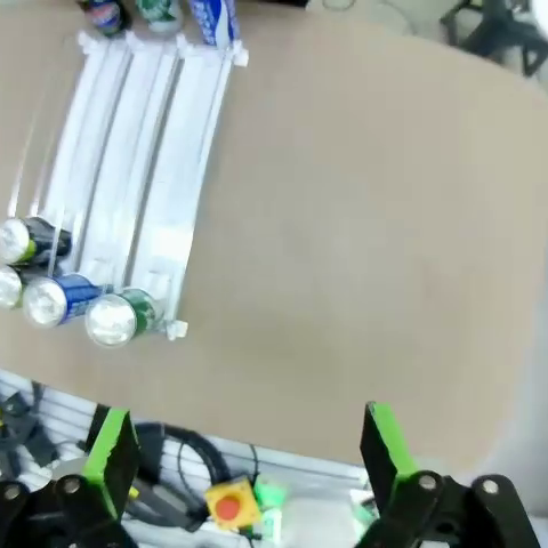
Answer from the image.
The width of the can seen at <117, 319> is 5 cm.
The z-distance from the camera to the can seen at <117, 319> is 38 cm.
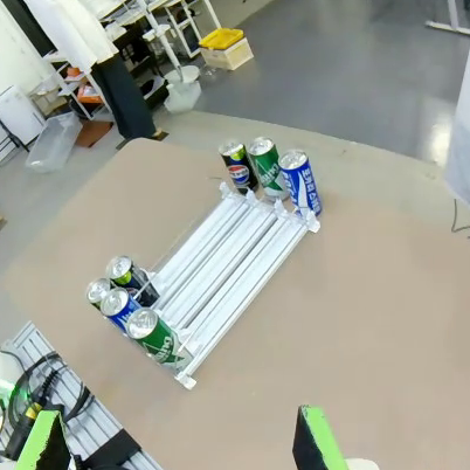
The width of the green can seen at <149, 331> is 5 cm.
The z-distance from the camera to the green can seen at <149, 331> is 61 cm.
